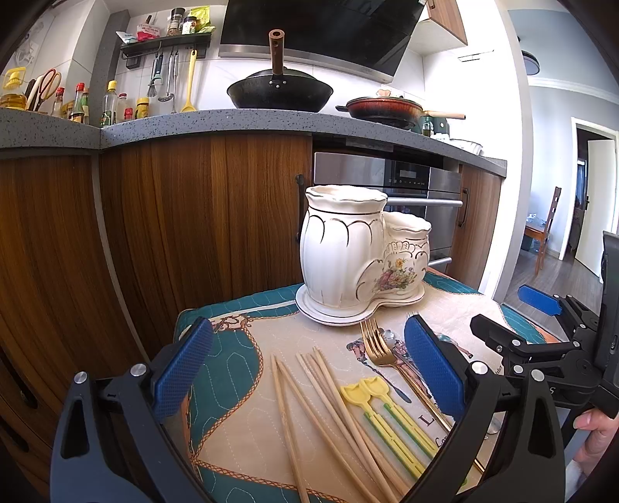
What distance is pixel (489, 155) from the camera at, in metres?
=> 0.884
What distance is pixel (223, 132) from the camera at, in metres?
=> 0.405
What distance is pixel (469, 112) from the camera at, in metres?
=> 0.908
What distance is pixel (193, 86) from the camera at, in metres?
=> 0.740
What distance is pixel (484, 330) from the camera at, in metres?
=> 0.142
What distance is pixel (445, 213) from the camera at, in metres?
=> 0.730
